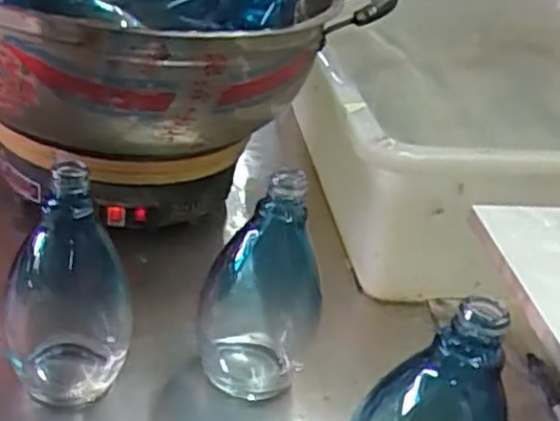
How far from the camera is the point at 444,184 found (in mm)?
498

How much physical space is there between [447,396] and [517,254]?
96mm

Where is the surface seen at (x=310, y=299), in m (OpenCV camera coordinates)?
(0.020, 0.061, 0.471)

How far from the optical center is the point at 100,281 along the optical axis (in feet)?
1.319

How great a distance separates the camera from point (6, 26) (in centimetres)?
44.7

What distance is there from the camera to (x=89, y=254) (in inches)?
15.13

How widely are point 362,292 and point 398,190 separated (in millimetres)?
116

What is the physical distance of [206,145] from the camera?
0.537 m

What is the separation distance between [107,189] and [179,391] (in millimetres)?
184

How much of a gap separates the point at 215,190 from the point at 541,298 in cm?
32.5

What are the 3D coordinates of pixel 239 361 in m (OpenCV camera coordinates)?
(-0.027, 0.098, 0.447)

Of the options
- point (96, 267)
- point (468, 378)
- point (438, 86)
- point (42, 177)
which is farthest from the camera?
point (438, 86)

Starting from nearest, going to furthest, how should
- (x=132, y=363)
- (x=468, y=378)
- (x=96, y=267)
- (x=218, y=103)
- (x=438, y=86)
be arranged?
1. (x=468, y=378)
2. (x=96, y=267)
3. (x=132, y=363)
4. (x=218, y=103)
5. (x=438, y=86)

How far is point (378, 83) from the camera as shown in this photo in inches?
31.55

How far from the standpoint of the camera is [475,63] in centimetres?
82.3

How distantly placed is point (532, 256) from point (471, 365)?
3.77 inches

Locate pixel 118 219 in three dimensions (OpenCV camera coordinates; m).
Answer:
(-0.129, 0.007, 0.547)

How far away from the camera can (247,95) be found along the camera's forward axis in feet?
1.665

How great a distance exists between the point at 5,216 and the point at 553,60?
63.1 cm

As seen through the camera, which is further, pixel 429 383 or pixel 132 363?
pixel 132 363

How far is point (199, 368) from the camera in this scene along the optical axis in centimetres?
44.9

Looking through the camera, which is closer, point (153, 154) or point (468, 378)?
point (468, 378)
